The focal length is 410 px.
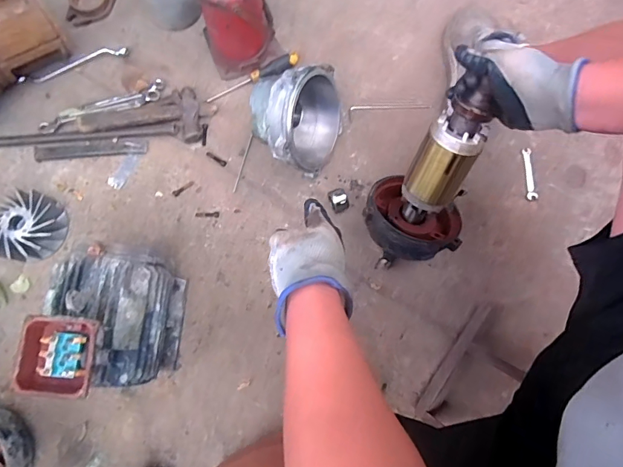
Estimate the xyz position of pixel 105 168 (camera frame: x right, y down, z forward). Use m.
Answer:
(-0.434, -0.136, 0.872)

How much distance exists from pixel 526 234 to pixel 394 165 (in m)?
0.310

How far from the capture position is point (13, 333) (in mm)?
805

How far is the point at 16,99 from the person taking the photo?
89.9 cm

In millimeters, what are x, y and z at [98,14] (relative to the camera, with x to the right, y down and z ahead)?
(-496, -510, 966)

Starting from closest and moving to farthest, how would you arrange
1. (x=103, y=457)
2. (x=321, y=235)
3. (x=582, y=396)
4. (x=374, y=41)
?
1. (x=582, y=396)
2. (x=321, y=235)
3. (x=103, y=457)
4. (x=374, y=41)

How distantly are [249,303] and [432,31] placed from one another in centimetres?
75.4

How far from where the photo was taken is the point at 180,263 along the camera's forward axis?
832 millimetres

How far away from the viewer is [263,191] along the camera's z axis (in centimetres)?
86.5

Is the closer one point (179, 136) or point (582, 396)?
point (582, 396)

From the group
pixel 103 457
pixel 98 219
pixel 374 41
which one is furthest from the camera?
pixel 374 41

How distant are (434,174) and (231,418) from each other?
0.571 m

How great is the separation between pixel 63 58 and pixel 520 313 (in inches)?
43.46

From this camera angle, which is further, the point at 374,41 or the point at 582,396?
the point at 374,41

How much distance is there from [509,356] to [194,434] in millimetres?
606

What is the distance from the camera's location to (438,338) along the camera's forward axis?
2.631 ft

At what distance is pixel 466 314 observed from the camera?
0.817 m

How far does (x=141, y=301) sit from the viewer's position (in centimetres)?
66.3

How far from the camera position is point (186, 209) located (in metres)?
0.856

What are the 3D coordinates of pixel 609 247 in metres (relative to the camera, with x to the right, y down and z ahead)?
(0.346, 0.016, 0.481)

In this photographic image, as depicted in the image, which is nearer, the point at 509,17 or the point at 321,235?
the point at 321,235

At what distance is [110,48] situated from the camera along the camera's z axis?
3.097 ft

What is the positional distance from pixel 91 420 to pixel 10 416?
133mm
